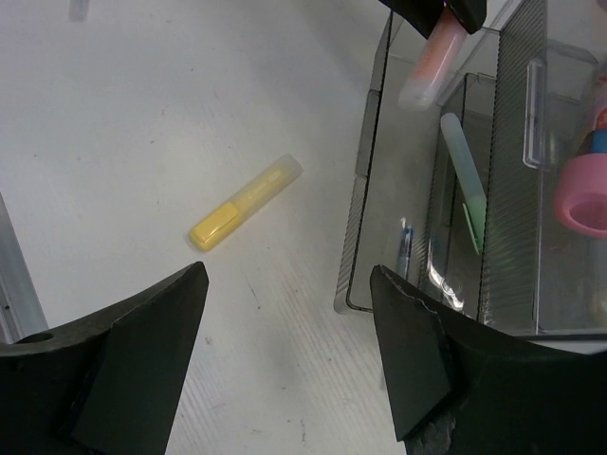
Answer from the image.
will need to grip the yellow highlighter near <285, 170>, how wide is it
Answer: 2.4 cm
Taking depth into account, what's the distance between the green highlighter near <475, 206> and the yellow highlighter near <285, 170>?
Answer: 16.4 cm
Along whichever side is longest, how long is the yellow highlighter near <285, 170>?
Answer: 12.0 cm
